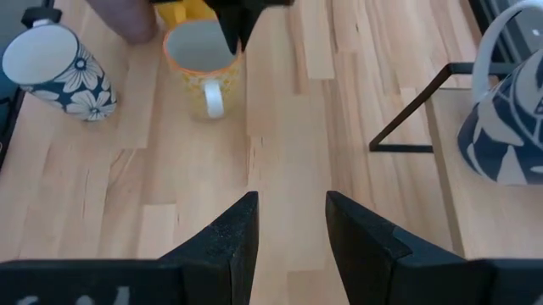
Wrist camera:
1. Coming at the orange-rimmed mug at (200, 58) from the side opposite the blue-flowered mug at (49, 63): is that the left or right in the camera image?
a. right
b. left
a
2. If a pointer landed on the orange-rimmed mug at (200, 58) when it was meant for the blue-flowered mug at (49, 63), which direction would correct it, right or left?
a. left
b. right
a
